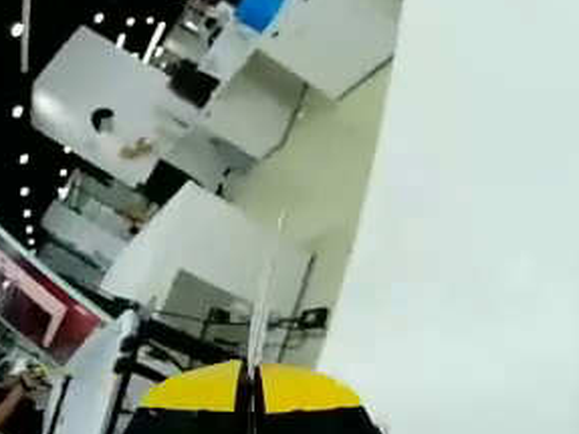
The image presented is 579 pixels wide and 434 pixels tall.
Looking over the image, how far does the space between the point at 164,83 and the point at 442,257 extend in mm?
4536

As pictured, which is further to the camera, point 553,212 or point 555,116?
point 555,116

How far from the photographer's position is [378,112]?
98.18 inches

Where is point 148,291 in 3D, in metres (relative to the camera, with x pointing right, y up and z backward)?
(-0.627, -0.344, -1.827)

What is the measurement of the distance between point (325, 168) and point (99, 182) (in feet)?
9.409

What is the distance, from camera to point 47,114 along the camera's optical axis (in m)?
4.057

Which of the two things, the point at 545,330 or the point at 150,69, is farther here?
the point at 150,69

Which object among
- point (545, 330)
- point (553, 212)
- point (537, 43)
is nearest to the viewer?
point (545, 330)

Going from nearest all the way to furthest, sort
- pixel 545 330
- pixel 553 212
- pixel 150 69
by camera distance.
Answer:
pixel 545 330
pixel 553 212
pixel 150 69

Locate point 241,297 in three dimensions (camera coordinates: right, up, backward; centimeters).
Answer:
(-22.3, -38.2, -198.0)

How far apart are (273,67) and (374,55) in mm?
1395

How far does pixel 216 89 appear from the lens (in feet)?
11.222

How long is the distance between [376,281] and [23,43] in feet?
14.154

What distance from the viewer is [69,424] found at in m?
0.445

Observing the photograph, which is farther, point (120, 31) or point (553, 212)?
point (120, 31)

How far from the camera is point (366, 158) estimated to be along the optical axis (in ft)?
7.713

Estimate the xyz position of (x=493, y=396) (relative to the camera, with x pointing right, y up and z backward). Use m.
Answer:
(0.138, -0.122, -0.245)

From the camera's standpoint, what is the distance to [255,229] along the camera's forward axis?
2.116 metres

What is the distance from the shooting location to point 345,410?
8.9 cm

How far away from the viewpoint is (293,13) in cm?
251.1

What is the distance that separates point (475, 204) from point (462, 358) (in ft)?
0.453

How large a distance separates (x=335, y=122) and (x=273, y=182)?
0.814m

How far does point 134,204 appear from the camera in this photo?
449.5 cm
